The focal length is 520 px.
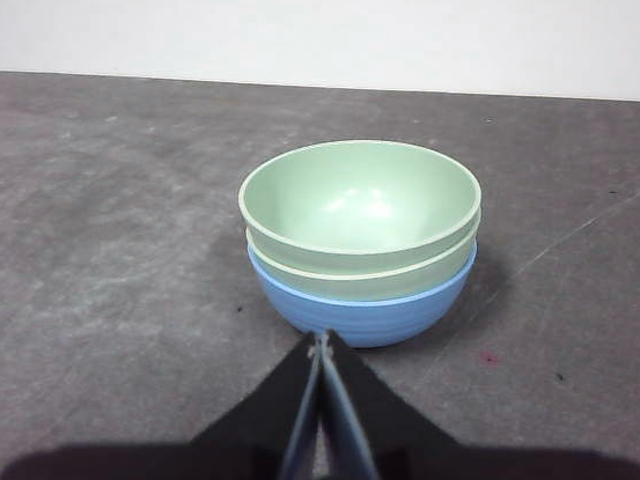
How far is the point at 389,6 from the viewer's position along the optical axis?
715 mm

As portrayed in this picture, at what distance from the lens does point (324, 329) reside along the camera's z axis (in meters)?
0.280

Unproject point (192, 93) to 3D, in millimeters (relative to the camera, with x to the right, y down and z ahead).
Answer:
(-193, -223, 795)

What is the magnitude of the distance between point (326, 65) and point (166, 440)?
64.1 centimetres

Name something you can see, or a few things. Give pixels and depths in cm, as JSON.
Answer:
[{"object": "blue bowl", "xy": [365, 308], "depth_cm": 26.4}, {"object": "top green bowl", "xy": [359, 207], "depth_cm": 36.9}]

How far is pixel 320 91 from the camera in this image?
780 millimetres

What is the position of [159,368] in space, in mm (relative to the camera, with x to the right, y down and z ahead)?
(-93, 75, 303)

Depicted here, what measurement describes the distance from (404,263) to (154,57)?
2.455 ft

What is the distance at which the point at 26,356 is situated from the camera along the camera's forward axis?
0.314 metres

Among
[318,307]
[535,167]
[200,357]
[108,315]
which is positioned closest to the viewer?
[318,307]

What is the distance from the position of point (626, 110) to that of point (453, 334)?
50.6 cm

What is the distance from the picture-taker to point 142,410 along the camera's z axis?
277mm

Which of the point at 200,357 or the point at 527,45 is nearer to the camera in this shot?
the point at 200,357

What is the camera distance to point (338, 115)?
2.244 feet

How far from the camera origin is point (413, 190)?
347mm

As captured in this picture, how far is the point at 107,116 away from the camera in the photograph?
708 mm

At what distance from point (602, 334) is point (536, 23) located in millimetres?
502

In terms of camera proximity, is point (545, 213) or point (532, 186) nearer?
point (545, 213)
